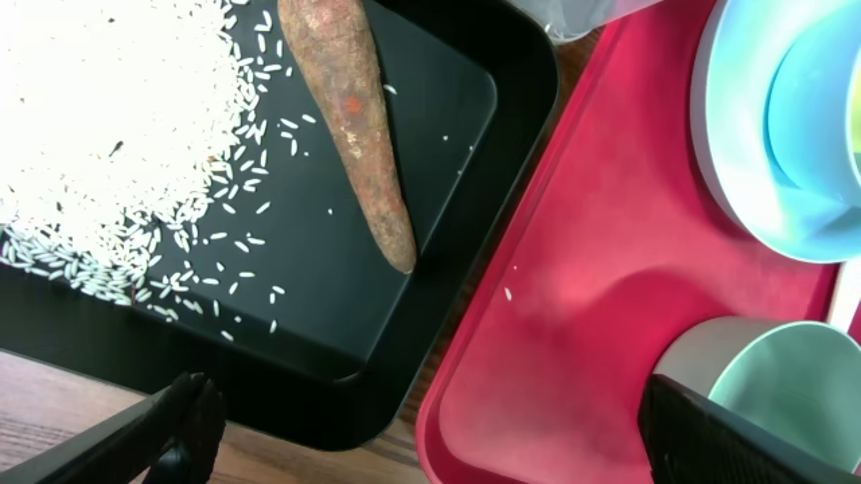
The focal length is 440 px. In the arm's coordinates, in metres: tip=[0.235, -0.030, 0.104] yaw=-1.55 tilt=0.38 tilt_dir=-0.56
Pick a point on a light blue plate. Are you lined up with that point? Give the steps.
Light blue plate: pixel (799, 222)
Where the gripper would land: (377, 280)
Offset right in the picture ≈ 0.241 m
Offset up in the picture ≈ 0.026 m
Picture right, in the arm's axes = (cos(yaw), sin(yaw)) = (cos(-1.55), sin(-1.55)) = (0.021, -1.000)
Picture up, in the arm's axes = (-sin(yaw), cos(yaw)) = (1.000, 0.021)
Move = offset right × picture right + offset up × picture up = 0.241 × (0.021, -1.000) + 0.026 × (1.000, 0.021) = (0.031, -0.240) m
Target = tip + move = (0.235, -0.030) + (0.031, -0.240) = (0.266, -0.270) m
Length of the move = √(0.031² + (-0.240)²) = 0.242 m
Lined up (within 0.02 m)? 0.242 ≥ 0.02, so no
